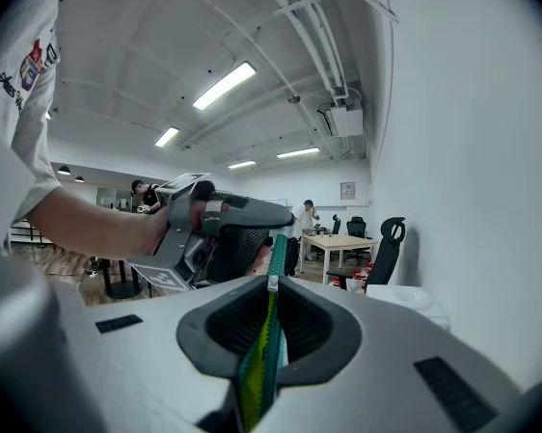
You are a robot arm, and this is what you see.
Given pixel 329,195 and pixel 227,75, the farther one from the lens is pixel 329,195.
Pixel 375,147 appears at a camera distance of 7 ft.
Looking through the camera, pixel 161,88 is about 7 ft away.
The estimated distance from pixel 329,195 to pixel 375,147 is 8 ft.
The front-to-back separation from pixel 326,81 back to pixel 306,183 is 12 ft.
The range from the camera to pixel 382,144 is 5 ft.
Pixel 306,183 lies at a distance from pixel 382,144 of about 11 ft.
